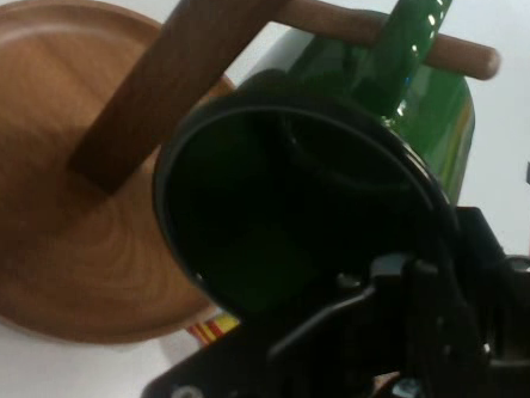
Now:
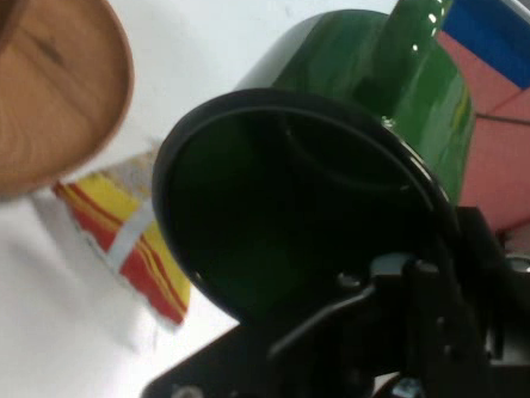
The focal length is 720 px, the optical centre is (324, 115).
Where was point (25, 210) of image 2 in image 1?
[156, 352]
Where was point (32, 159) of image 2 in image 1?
[168, 293]
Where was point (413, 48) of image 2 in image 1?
moved
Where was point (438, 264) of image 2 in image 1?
on the gripper
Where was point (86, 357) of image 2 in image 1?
out of view
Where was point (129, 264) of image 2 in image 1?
out of view
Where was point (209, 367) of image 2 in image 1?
on the gripper
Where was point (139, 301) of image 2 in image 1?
out of view
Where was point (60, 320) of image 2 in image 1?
out of view
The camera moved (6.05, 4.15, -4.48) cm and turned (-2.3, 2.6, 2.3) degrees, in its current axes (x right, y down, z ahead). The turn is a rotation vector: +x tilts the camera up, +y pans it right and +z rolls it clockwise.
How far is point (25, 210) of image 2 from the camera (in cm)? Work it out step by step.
Match in image 1: (156, 352)
Lens distortion: small
With the camera's turn undone = (156, 352) rotated by (2.3, -2.6, -2.3) degrees = (133, 330)
Shift in y = 330 - 210 = 120 px
Pixels from centre = 330 - 115 = 215 px
Depth = (focal length * move down - pixels from centre * move ahead) / shift = (720 * 4.15 - 215 * (-4.48)) / 120 = (2988 - (-963.2)) / 120 = 3951.2 / 120 = 32.9 cm
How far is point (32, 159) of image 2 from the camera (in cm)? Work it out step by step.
Match in image 1: (168, 293)
Lens distortion: small
With the camera's turn undone = (168, 293) rotated by (2.3, -2.6, -2.3) degrees = (142, 271)
Shift in y = 271 - 159 = 112 px
Pixels from centre = 271 - 115 = 156 px
Depth = (focal length * move down - pixels from centre * move ahead) / shift = (720 * 4.15 - 156 * (-4.48)) / 112 = (2988 - (-698.88)) / 112 = 3686.88 / 112 = 32.9 cm
